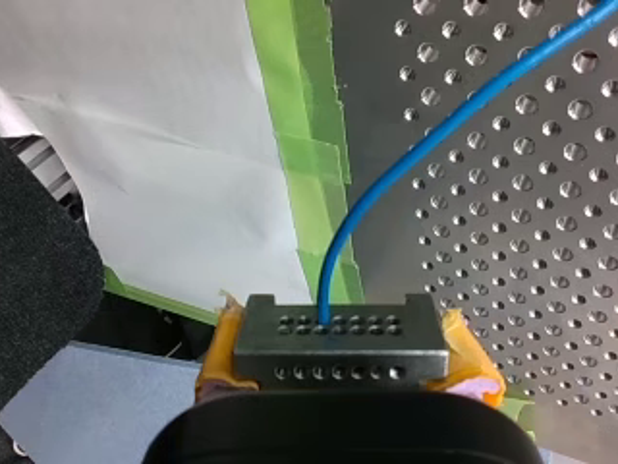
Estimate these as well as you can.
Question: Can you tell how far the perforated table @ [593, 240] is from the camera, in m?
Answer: Maybe 0.262 metres.

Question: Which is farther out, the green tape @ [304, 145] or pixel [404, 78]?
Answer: The green tape @ [304, 145] is further.

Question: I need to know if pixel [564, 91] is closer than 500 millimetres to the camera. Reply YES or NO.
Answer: YES

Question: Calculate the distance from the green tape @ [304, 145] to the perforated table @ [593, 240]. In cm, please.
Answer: About 15.0 centimetres apart.

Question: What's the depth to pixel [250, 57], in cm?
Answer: Estimated at 28.9 centimetres.

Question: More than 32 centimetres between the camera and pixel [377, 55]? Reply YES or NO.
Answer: NO

